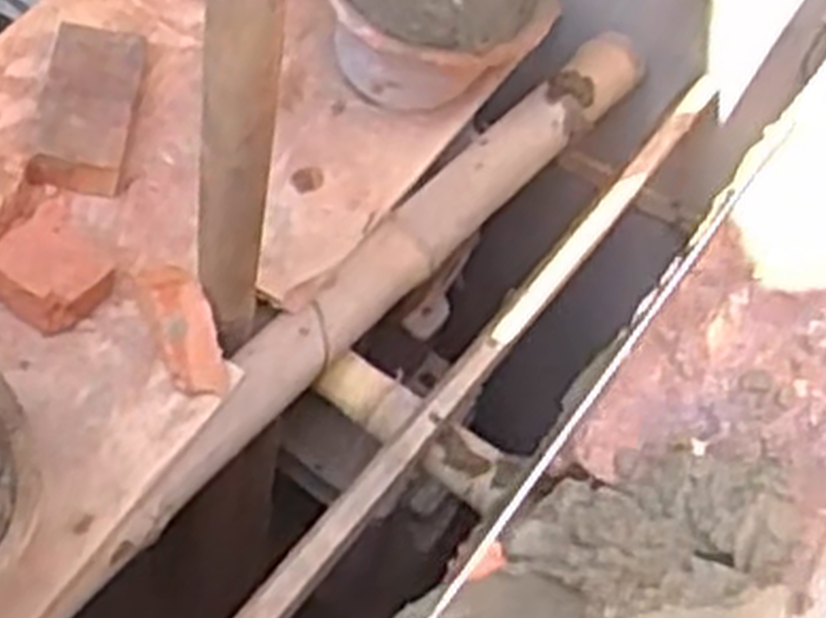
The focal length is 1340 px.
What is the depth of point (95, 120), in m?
1.39
